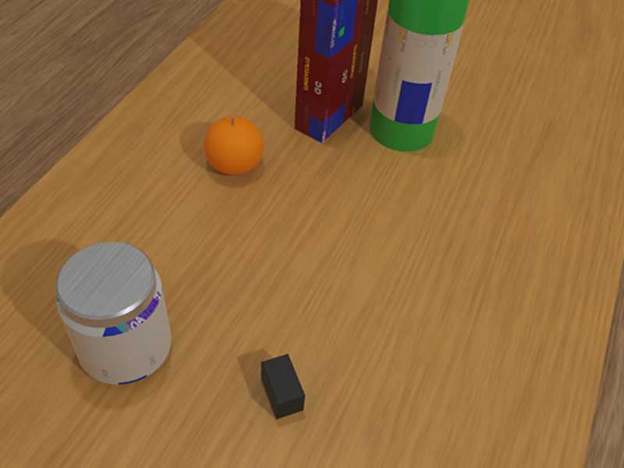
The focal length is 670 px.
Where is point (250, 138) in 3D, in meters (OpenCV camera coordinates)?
(-0.062, -0.096, 0.680)

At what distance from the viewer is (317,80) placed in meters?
0.696

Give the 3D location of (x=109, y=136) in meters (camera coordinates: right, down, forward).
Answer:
(-0.222, -0.107, 0.741)

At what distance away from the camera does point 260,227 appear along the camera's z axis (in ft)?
2.199

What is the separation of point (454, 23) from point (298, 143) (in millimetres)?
213

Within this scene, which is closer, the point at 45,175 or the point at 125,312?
the point at 125,312

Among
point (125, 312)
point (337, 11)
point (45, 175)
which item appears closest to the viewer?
point (125, 312)

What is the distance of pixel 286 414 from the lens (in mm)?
540

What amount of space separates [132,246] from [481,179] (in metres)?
0.392

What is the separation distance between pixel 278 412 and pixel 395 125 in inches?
13.56

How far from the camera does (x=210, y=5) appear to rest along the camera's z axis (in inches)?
81.96

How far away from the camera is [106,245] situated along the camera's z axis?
1.703ft

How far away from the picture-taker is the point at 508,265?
65.7 cm

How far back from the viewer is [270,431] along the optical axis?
21.04 inches

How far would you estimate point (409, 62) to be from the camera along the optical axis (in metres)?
0.665

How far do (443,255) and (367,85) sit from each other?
10.59 inches

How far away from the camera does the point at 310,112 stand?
2.407ft

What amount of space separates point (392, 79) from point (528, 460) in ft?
1.255

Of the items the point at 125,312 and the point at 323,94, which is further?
the point at 323,94

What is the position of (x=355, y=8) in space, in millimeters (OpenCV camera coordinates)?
(42, -221, 661)

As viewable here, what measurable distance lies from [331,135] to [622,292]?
3.212 ft

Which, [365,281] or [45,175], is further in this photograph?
[45,175]

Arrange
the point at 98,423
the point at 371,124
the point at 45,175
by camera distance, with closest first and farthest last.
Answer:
the point at 98,423, the point at 45,175, the point at 371,124
